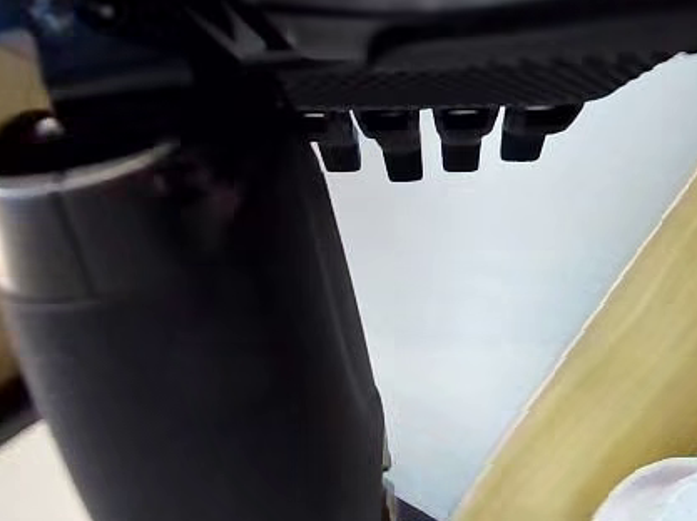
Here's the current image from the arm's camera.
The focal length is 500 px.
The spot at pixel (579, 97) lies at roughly 6.9 centimetres from the camera.
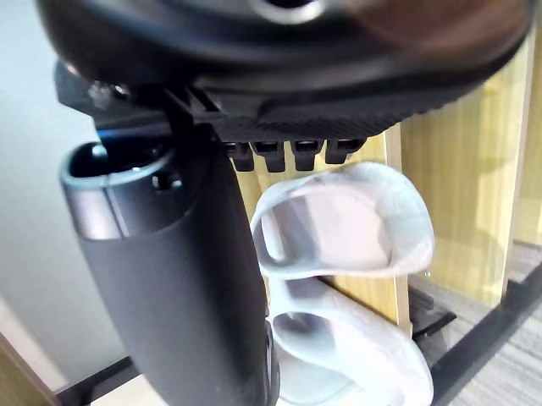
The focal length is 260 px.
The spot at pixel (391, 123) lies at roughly 6.6 centimetres from the camera.
